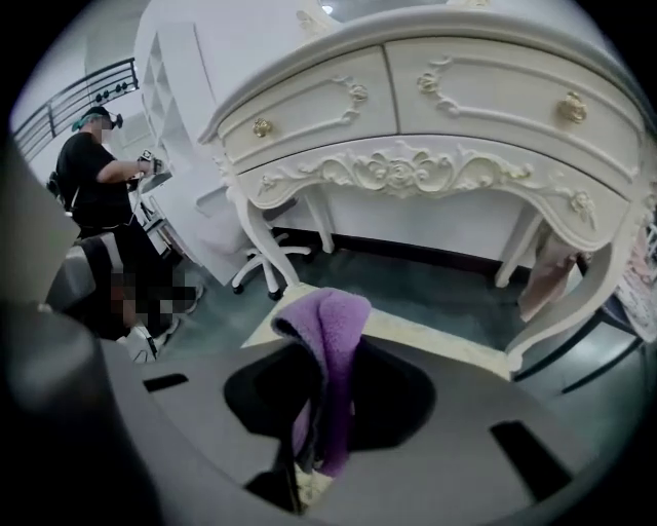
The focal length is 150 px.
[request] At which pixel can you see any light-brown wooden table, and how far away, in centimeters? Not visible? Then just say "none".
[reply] none
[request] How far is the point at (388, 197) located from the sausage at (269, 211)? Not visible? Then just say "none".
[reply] none
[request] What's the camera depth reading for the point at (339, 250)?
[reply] The depth is 98.6 cm.
